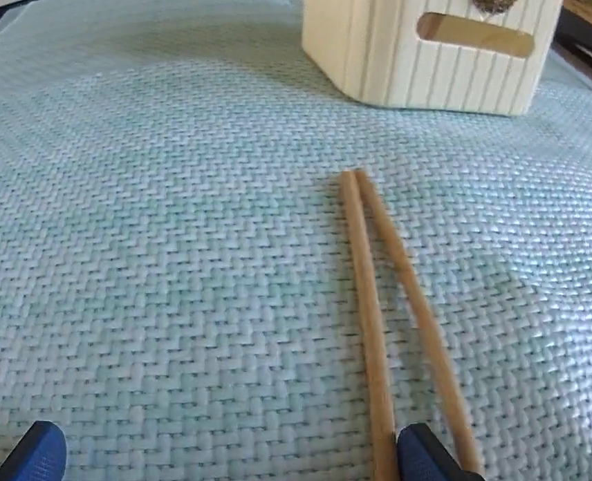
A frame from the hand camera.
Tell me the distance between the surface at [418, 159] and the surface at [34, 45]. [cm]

roughly 38.7 centimetres

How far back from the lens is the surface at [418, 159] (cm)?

Approximately 21.6 centimetres.

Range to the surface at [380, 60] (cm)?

The surface at [380, 60] sits about 23.6 centimetres away.

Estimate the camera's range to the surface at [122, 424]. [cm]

It's roughly 11.0 centimetres from the lens.

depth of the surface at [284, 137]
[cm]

Somewhere near 22.2 centimetres.

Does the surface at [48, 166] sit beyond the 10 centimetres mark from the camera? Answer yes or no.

yes

